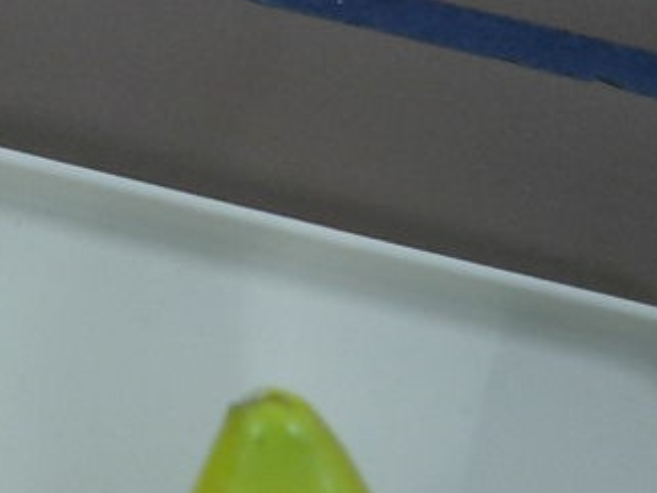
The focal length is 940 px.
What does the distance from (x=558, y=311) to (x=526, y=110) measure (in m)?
0.046

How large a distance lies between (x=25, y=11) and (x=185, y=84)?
0.040 m

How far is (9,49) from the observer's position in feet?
0.682

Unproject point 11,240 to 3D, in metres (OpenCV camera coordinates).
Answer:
(-0.070, -0.001, 0.203)

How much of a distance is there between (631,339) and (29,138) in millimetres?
139

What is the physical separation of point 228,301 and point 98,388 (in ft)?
0.114

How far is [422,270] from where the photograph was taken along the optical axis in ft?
0.677

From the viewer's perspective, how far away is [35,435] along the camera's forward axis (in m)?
0.202

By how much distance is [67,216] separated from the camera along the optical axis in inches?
8.04

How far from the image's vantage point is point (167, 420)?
20.5 cm

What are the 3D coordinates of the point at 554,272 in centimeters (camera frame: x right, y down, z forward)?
(5.0, 0.6, 21.7)

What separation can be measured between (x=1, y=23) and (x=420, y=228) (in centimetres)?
10.6

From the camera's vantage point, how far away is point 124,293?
0.672 ft

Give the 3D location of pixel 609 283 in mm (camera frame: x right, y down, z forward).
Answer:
(62, 8, 219)

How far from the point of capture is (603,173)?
0.720ft

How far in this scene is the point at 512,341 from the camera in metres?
0.212

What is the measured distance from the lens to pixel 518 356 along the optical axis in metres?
0.212
